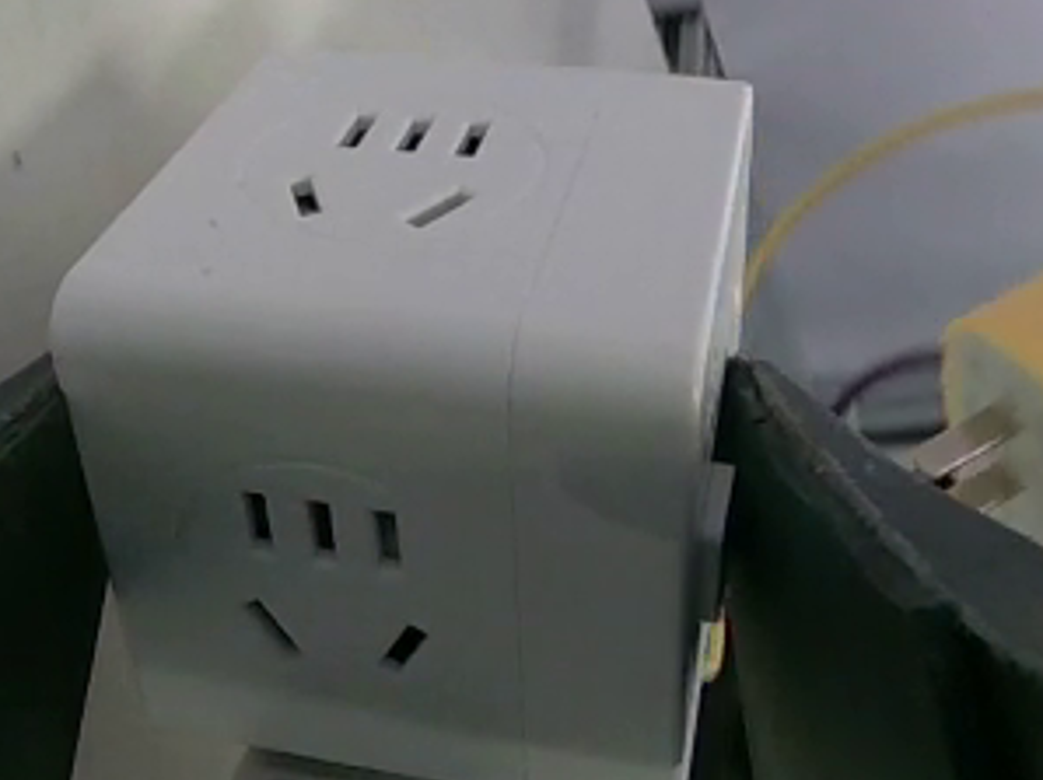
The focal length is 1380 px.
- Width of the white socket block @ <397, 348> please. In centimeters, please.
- Looks like 5.6 centimeters.
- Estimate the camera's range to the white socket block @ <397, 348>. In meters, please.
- Roughly 0.112 meters.
